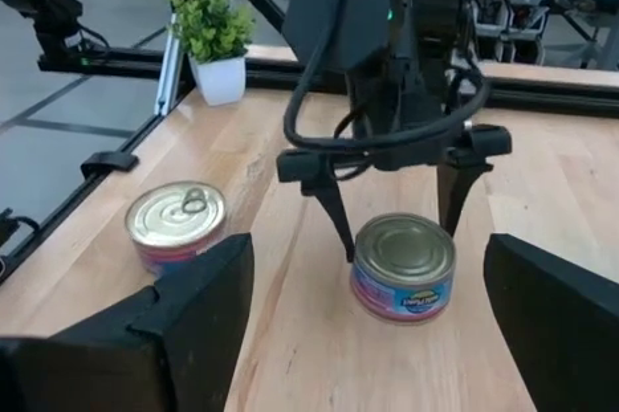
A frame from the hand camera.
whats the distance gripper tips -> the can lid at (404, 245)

23.1 centimeters

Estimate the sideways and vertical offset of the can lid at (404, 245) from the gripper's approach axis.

4.9 centimeters right, 11.1 centimeters down

